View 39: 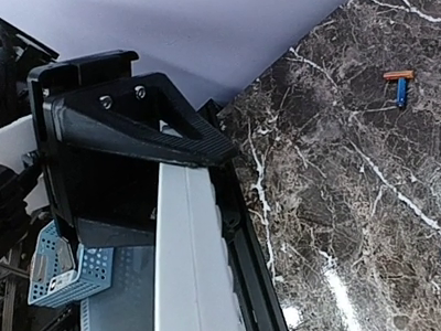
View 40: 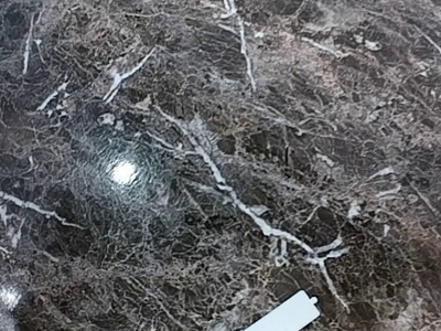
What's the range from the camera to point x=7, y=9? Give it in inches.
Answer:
15.6
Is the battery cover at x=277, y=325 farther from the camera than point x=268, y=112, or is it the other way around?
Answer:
point x=268, y=112
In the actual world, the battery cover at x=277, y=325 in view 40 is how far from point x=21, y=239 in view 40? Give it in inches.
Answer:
9.0
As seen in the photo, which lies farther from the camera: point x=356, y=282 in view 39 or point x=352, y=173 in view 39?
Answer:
point x=352, y=173 in view 39
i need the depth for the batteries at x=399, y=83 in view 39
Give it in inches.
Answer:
17.6
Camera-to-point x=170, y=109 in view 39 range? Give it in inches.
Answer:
7.1
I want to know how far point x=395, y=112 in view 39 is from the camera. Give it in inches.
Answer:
17.4
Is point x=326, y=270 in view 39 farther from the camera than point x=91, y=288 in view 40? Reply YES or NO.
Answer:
YES.
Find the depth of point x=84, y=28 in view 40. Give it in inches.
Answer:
14.5
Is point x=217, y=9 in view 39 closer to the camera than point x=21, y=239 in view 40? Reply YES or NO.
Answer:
NO.
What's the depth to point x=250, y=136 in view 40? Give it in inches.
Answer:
12.2
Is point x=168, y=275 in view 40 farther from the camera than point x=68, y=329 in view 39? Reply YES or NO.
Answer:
NO.
